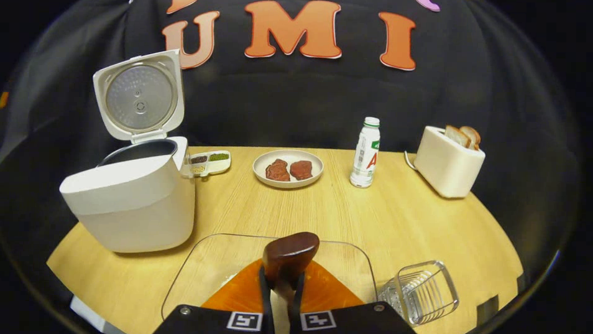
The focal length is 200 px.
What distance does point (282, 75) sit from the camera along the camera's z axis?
2.222 feet

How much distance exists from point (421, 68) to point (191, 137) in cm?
108.1

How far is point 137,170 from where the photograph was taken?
0.208m

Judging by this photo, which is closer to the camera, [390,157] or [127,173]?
[127,173]

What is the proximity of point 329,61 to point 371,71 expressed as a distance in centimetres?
16.4

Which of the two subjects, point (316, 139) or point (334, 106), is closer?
point (334, 106)

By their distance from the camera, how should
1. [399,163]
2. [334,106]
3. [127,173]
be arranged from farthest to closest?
[334,106] > [399,163] > [127,173]

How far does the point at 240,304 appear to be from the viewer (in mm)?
73

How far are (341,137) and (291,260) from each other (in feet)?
2.489

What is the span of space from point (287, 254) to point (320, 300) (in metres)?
0.034

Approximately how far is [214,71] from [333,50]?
0.473 m

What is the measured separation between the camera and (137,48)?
57.1 cm

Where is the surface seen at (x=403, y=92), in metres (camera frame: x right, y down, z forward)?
(0.435, -0.339, 0.671)

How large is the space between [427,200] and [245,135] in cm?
72.2

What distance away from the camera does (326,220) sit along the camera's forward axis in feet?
1.277

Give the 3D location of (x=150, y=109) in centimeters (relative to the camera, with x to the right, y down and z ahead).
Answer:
(-34.6, -16.1, 36.8)

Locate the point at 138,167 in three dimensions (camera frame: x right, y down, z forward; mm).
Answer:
(-219, -1, 214)

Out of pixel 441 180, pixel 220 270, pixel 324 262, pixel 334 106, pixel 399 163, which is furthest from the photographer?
pixel 334 106

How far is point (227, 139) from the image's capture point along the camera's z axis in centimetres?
83.6

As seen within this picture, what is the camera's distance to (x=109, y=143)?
0.619 meters

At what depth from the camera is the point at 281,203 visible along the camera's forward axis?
17.55 inches

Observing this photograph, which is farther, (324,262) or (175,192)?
(324,262)

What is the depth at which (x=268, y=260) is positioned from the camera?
0.305 ft
